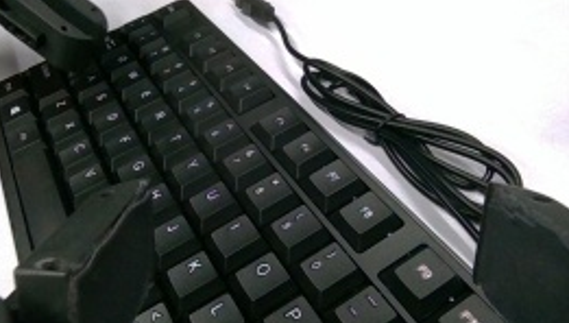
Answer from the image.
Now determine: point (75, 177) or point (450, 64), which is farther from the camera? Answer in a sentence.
Looking at point (75, 177) and point (450, 64), the one further back is point (450, 64).
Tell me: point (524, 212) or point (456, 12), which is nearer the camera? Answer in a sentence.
In this photo, of point (524, 212) and point (456, 12), the one closer to the camera is point (524, 212).
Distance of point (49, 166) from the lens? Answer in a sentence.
Along the camera's viewing axis, point (49, 166) is 0.203 m out.
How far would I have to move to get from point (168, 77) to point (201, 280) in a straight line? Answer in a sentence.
A straight line from point (168, 77) to point (201, 280) would be 0.115 m long.
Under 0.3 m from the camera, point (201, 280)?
yes
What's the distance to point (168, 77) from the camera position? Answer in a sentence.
The range from the camera to point (168, 77) is 0.231 m.
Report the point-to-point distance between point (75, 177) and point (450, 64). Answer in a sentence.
The actual distance between point (75, 177) and point (450, 64) is close to 0.187 m.
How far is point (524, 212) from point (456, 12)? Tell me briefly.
Straight-line distance, point (524, 212) to point (456, 12): 0.222 m.
